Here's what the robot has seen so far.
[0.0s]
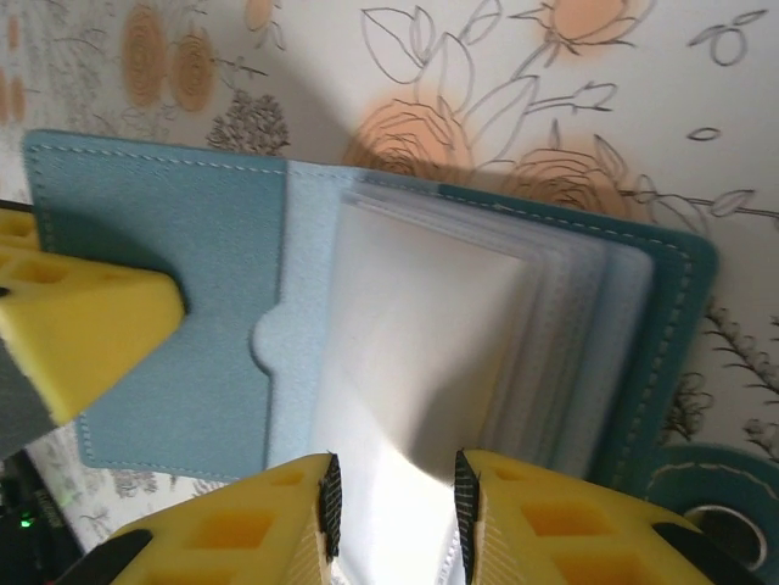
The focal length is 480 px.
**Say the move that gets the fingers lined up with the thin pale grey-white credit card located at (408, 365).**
right: 2 millimetres, up: 16 millimetres

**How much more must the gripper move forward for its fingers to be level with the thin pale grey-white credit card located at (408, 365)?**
13 millimetres

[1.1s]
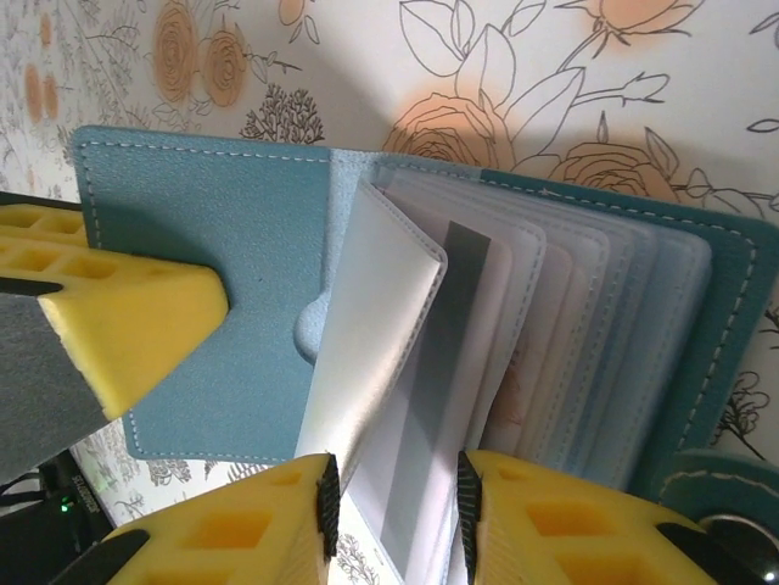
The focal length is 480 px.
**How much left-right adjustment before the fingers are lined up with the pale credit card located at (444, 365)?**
right: 9 millimetres

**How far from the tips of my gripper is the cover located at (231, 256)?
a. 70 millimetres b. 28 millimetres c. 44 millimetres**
a

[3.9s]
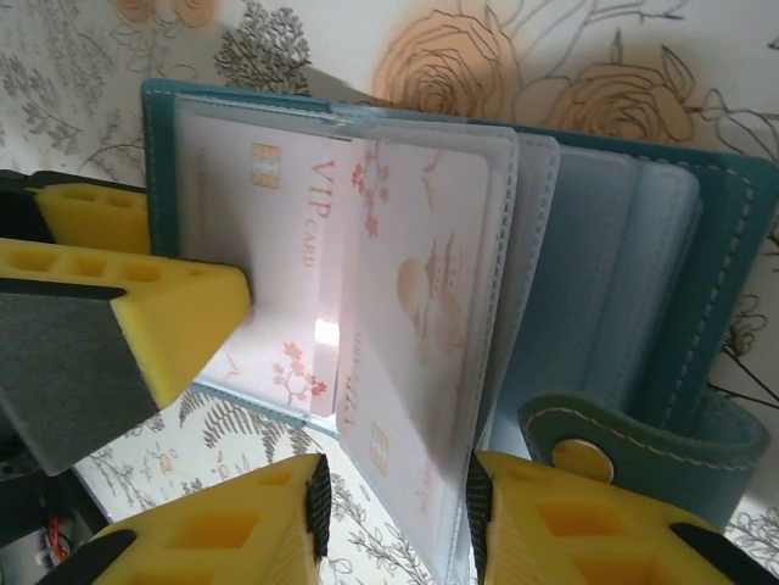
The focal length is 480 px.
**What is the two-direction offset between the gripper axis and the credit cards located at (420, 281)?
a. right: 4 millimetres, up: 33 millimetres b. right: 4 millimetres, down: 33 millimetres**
a

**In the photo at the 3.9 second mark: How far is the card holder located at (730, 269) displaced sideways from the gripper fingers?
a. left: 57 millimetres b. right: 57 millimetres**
b

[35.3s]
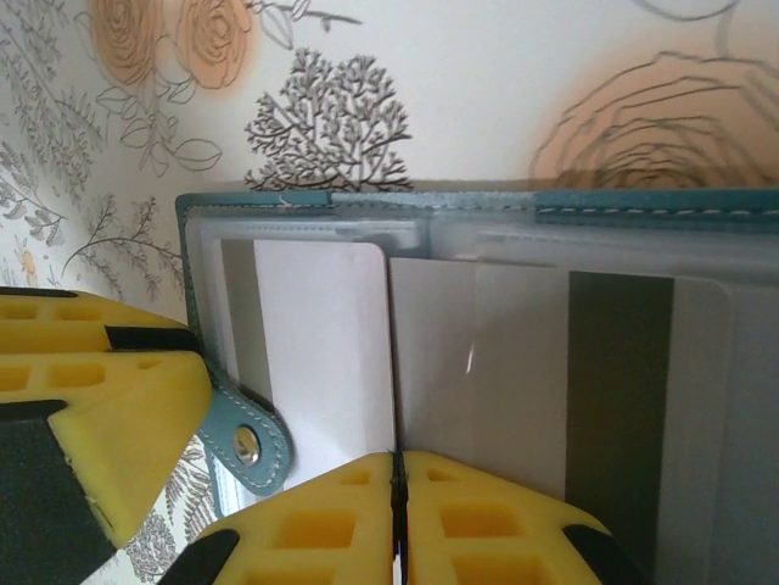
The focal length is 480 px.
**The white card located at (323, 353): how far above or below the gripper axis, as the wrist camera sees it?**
up: 18 millimetres

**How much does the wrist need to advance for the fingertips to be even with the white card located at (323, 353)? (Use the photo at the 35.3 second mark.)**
15 millimetres

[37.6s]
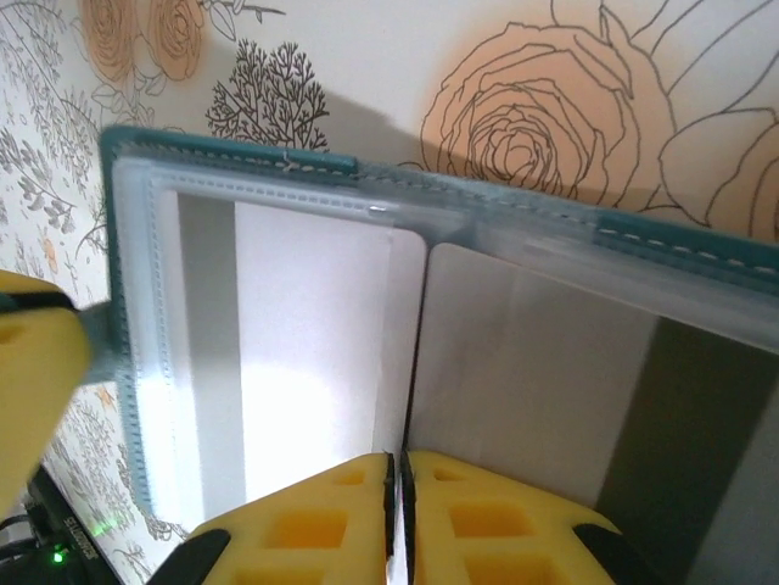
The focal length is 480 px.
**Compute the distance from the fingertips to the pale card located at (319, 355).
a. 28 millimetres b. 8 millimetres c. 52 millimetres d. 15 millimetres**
a

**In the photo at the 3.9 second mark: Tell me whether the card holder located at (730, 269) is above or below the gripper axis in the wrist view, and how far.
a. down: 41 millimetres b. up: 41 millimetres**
b

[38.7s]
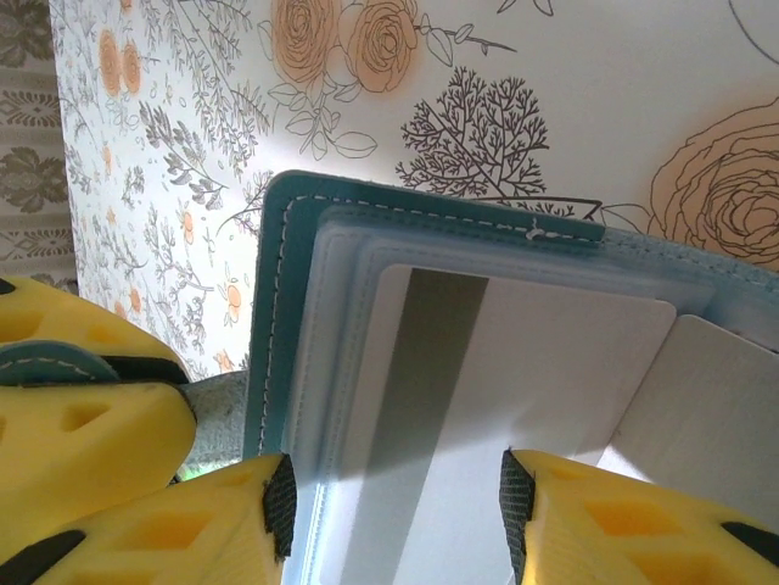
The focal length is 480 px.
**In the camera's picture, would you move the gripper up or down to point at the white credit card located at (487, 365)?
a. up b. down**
a

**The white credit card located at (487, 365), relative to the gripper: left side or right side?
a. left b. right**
b

